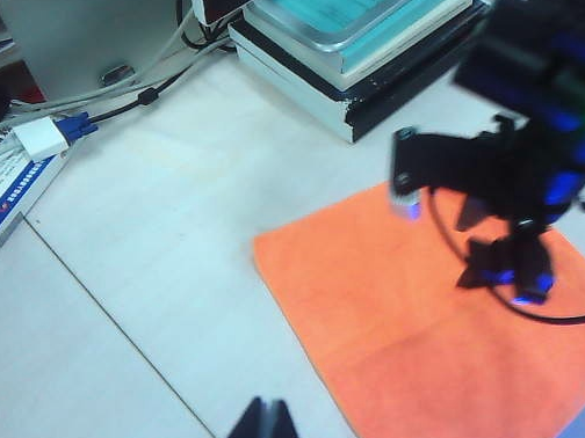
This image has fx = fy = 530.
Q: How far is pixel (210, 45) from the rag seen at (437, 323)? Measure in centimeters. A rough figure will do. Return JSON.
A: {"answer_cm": 45}
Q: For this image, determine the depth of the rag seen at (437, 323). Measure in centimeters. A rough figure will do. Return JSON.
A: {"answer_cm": 50}
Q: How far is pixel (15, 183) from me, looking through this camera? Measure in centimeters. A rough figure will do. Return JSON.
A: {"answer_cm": 57}
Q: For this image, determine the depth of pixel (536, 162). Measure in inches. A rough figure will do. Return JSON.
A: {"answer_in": 13}
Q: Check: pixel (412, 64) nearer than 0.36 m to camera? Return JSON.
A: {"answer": false}
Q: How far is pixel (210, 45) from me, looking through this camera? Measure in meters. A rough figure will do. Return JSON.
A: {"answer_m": 0.69}
